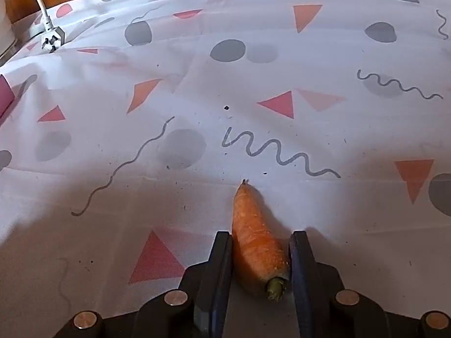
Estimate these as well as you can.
From the camera, how far is the orange carrot?
11.6 cm
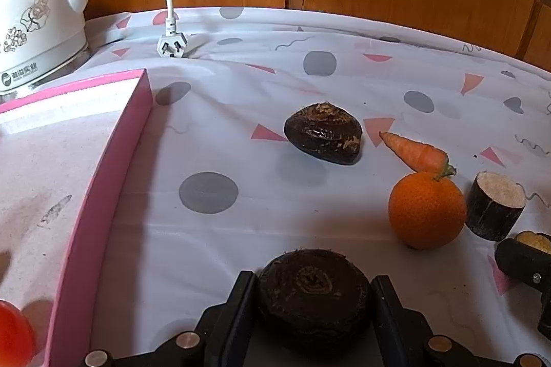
From the camera, how far is the pink tray?
9.0 cm
